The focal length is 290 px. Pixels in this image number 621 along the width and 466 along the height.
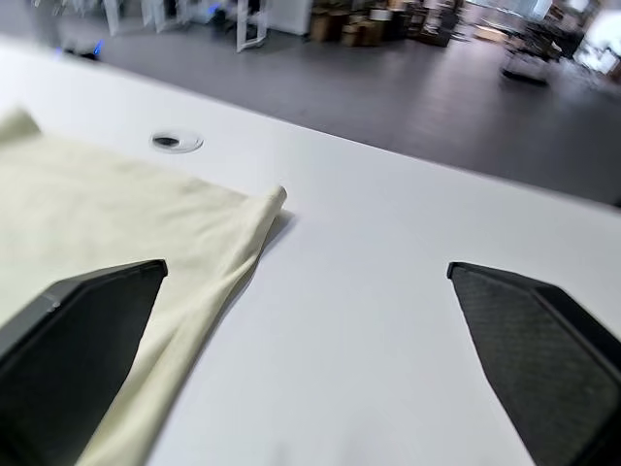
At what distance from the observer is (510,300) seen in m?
0.07

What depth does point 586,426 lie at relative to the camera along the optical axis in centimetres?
5.0

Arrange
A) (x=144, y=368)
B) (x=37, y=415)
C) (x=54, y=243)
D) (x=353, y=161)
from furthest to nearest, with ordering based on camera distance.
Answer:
1. (x=353, y=161)
2. (x=54, y=243)
3. (x=144, y=368)
4. (x=37, y=415)

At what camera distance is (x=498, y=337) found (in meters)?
0.07

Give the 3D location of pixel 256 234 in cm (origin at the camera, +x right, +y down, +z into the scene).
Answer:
(-4.4, -1.2, 23.9)

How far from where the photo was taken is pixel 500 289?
74 mm

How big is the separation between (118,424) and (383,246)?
214mm

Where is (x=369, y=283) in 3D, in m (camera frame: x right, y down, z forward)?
(0.044, 0.027, 0.225)

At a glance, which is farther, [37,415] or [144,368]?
[144,368]

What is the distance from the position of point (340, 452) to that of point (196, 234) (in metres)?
0.18

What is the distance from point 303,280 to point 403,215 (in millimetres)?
145

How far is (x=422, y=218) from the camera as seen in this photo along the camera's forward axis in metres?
0.30

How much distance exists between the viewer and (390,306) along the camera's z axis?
21.2 centimetres

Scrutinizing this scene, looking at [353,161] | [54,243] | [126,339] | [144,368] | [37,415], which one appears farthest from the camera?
[353,161]

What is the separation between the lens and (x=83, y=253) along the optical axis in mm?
203

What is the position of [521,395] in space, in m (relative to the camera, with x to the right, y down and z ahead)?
(0.048, 0.033, 0.067)

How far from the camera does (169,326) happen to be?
173 millimetres

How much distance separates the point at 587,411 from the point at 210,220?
24.3 cm

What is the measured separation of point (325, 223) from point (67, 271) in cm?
19.3

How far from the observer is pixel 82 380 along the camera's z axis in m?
0.06

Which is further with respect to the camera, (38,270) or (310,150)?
(310,150)

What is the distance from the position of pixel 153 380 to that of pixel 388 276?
0.17 metres
